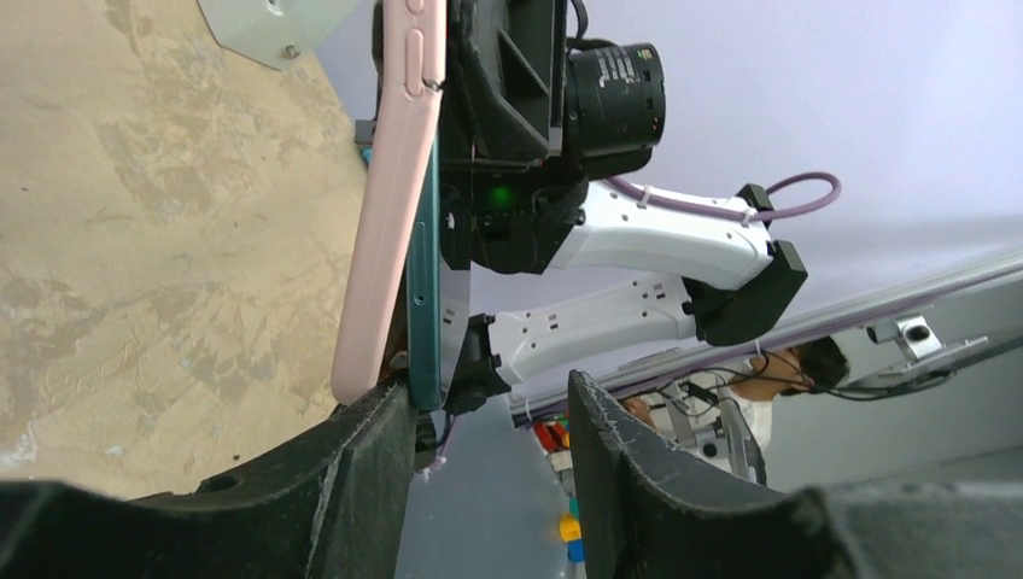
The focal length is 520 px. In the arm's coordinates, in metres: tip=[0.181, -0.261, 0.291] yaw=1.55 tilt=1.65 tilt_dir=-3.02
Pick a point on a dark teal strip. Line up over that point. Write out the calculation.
Dark teal strip: pixel (422, 303)
Where the gripper would land: left of the picture
Offset right in the picture ≈ -0.034 m, after correcting for the viewing angle (in raw pixels, the point is right of the landing spot)
Offset up in the picture ≈ -0.003 m
Picture right, in the arm's axes = (cos(yaw), sin(yaw)) = (cos(1.55), sin(1.55)) = (0.021, 1.000)
Picture up, in the arm's axes = (-sin(yaw), cos(yaw)) = (-1.000, 0.021)
Move = offset right * picture right + offset up * picture up = -0.034 * (0.021, 1.000) + (-0.003) * (-1.000, 0.021) = (0.002, -0.034) m
Target = tip + move = (0.181, -0.261) + (0.002, -0.034) = (0.183, -0.295) m
Length of the move = sqrt(0.002^2 + (-0.034)^2) = 0.034 m
Lined up before moving (within 0.02 m)? 0.034 >= 0.02, so no
